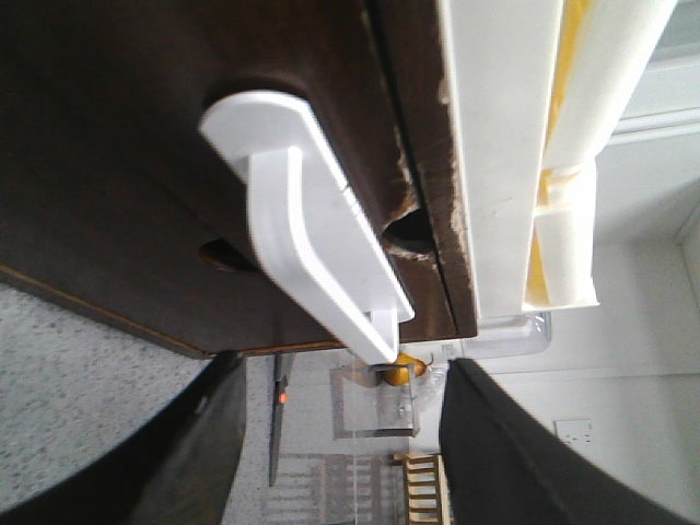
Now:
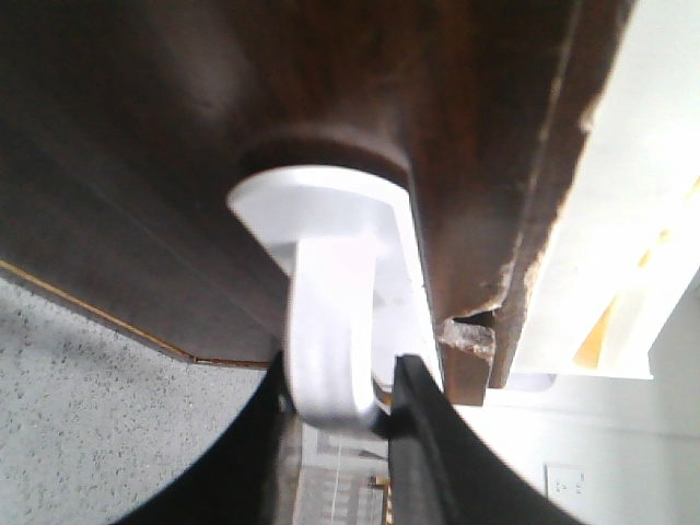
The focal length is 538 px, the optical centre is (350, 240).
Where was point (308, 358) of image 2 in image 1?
moved
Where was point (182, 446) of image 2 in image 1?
hidden
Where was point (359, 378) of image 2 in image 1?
moved
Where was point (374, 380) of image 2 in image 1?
moved
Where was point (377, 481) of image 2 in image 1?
on the gripper
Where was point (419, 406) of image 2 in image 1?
on the gripper
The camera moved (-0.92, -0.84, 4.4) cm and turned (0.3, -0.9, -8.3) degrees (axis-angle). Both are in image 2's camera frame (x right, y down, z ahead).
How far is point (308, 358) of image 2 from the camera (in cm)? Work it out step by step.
Match in image 1: it moved, so can't triangulate
Depth by eye ≈ 9.0 cm
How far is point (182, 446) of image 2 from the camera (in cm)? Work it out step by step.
Match in image 1: hidden, so can't triangulate
Depth by eye ≈ 36.9 cm
